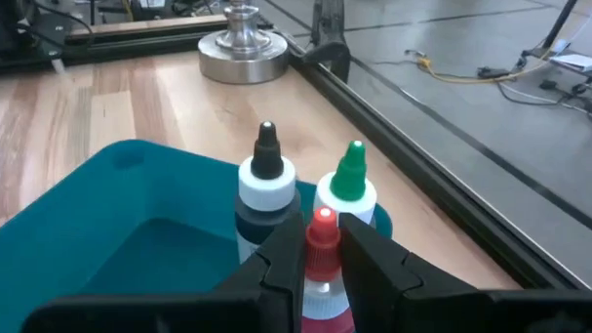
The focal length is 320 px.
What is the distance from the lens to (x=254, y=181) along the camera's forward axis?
0.140m

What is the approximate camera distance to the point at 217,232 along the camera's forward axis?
0.767 feet

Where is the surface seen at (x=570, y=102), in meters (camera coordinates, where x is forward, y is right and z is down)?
(2.257, 1.933, -0.454)

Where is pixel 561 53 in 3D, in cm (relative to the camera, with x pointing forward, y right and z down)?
(256.2, 212.1, -90.5)

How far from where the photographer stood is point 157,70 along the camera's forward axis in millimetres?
444

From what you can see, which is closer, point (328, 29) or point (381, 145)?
point (381, 145)

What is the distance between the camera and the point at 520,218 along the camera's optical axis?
1.410 meters

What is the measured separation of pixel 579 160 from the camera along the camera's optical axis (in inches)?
68.71

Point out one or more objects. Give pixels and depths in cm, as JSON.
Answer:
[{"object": "red-capped food coloring bottle", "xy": [319, 248], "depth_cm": 9.5}]

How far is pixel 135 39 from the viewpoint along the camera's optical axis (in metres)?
0.507

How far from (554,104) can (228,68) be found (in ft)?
8.599

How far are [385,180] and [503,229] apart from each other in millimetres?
98

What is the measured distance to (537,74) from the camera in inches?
100.67

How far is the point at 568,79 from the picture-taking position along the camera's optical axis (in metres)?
2.464

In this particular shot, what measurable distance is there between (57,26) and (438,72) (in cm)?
258.6

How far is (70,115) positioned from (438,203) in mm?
392

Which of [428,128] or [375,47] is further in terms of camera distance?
[375,47]

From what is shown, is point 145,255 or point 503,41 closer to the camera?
point 145,255
